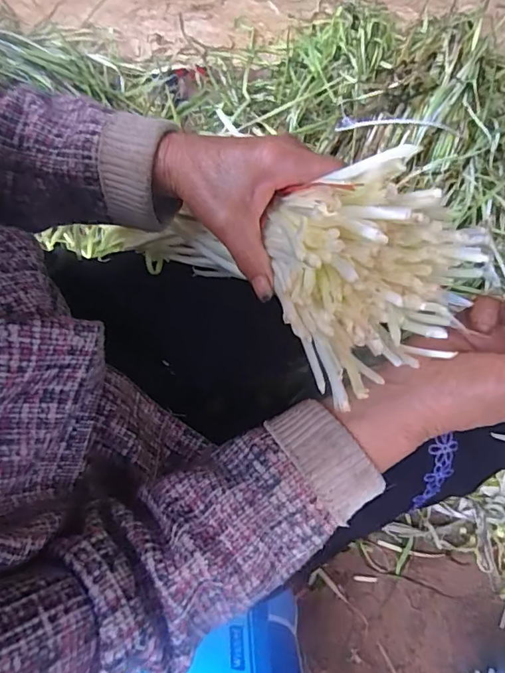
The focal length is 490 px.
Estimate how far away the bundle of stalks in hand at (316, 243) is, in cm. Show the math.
Opposite edges: (102, 246), (417, 152)
Real span ≈ 24.0 cm
Apparent span = √((417 − 102)² + (246 − 152)²) = 329 px
Distance = focal length × real span ÷ apparent span = 490 × 24.0 ÷ 329 = 35.7 cm
